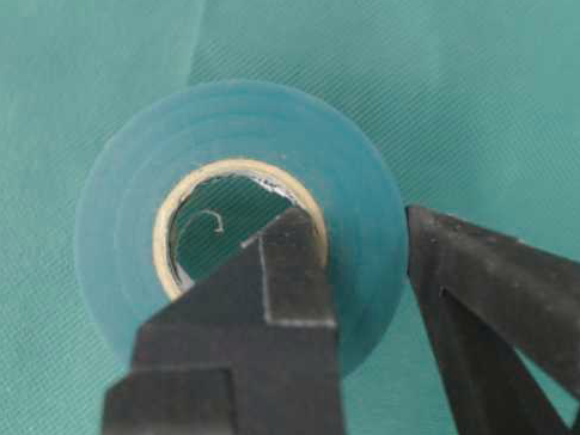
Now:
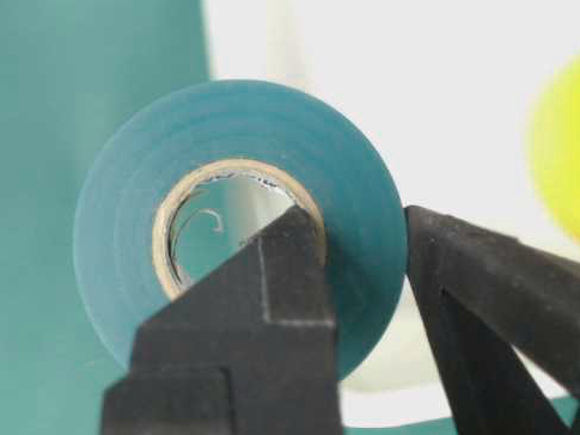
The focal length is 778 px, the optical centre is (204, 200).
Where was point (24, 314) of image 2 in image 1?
[470, 206]
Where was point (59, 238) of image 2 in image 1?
[529, 138]
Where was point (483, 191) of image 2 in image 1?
out of view
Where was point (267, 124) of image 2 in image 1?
moved
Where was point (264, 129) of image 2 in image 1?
moved
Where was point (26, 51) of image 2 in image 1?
out of view
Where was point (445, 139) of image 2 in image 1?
out of view
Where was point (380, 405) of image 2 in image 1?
out of view
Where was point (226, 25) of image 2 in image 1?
out of view
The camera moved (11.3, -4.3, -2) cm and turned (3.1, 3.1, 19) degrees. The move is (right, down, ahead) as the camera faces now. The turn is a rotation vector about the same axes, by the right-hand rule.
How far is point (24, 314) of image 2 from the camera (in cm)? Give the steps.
In image 1: (470, 206)
Lens distortion: small
Without the rotation = (470, 206) rotated by (-3.1, -3.1, -19) degrees = (419, 168)
Parallax in x = 419 − 24 = 395 px
Pixels from centre = 419 − 204 = 215 px
Depth = (focal length × move right − pixels from centre × move ahead) / parallax = (778 × 11.3 − 215 × (-2)) / 395 = (8791.4 − (-430)) / 395 = 9221.4 / 395 = 23.3 cm
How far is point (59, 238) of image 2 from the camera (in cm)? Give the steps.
In image 1: (529, 138)
Lens distortion: small
Without the rotation = (529, 138) rotated by (-3.1, -3.1, -19) degrees = (450, 87)
Parallax in x = 450 − 59 = 391 px
Pixels from centre = 450 − 204 = 246 px
Depth = (focal length × move right − pixels from centre × move ahead) / parallax = (778 × 11.3 − 246 × (-2)) / 391 = (8791.4 − (-492)) / 391 = 9283.4 / 391 = 23.7 cm
